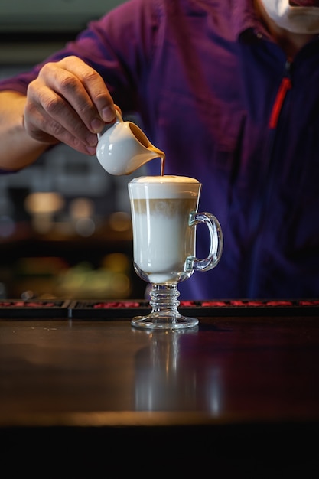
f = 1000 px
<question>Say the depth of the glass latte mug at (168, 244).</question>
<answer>around 97.9 cm</answer>
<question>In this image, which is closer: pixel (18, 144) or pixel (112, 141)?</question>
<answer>pixel (112, 141)</answer>
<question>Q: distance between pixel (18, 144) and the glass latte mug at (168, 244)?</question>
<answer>around 32.5 cm</answer>
